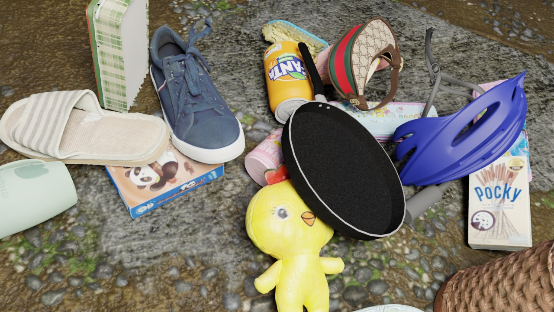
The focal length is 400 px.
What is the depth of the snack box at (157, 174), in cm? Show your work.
Opposite edges: (128, 211), (224, 164)
True size parallel to the image plane ≈ 16.1 cm
Size in the image = √((224 - 128)² + (211 - 164)²) = 107 px
Distance from the camera = focal length × true size / size in the image = 400 × 16.1 / 107 = 60.2 cm
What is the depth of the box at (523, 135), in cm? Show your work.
Opposite edges: (488, 82), (529, 182)
True size parallel to the image plane ≈ 20.0 cm
Size in the image = √((529 - 488)² + (182 - 82)²) = 108 px
Distance from the camera = focal length × true size / size in the image = 400 × 20.0 / 108 = 74.1 cm
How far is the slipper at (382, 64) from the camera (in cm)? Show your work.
Opposite edges: (321, 81), (388, 62)
True size parallel to the image plane ≈ 13.2 cm
Size in the image = √((388 - 321)² + (81 - 62)²) = 70 px
Distance from the camera = focal length × true size / size in the image = 400 × 13.2 / 70 = 75.4 cm
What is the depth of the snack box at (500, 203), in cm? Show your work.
Opposite edges: (501, 156), (500, 250)
True size parallel to the image plane ≈ 14.5 cm
Size in the image = √((501 - 500)² + (250 - 156)²) = 94 px
Distance from the camera = focal length × true size / size in the image = 400 × 14.5 / 94 = 61.7 cm
